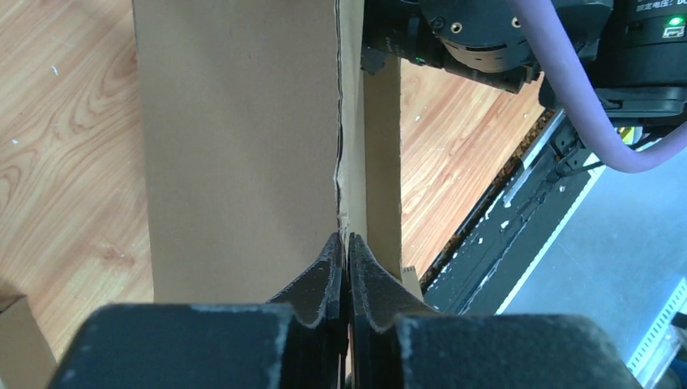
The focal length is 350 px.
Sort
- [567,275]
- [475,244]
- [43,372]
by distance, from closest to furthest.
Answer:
1. [43,372]
2. [475,244]
3. [567,275]

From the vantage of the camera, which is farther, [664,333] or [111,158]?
[664,333]

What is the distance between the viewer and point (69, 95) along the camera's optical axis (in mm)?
281

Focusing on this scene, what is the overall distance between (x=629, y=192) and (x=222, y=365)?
2.303ft

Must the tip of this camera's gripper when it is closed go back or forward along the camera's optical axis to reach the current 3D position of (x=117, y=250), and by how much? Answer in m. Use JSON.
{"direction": "forward", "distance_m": 0.161}

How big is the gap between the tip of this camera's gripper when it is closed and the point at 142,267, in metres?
0.260

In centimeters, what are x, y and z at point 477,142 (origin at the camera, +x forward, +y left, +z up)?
(43.5, -15.9, 6.9)

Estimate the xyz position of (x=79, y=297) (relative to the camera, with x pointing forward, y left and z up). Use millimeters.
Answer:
(305, 238, -87)

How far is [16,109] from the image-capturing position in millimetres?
271

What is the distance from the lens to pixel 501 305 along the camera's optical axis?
49.0 cm

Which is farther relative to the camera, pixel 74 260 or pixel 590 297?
pixel 590 297

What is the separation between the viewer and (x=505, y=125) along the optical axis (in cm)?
44.7

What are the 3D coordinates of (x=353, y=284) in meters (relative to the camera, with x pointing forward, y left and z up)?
(0.091, -0.001, -0.022)

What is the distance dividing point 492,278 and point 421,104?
0.256 metres

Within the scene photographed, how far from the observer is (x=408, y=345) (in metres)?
0.032

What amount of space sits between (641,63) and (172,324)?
0.214m

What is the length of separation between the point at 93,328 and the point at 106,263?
33.9 cm

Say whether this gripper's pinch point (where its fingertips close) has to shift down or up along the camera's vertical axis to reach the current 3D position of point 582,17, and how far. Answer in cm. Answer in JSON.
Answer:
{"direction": "up", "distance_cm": 10.0}

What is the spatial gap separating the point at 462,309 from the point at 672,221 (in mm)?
459

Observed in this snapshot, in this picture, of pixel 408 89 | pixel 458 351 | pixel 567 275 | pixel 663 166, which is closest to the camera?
pixel 458 351

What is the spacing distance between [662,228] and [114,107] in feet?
2.687

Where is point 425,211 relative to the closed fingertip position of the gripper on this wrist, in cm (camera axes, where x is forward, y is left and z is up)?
(27.4, -9.3, 0.0)

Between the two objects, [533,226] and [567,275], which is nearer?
[533,226]

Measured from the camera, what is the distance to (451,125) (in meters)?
0.418

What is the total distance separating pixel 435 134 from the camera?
412 mm

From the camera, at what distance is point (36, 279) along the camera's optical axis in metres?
0.292

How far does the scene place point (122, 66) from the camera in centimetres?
29.1
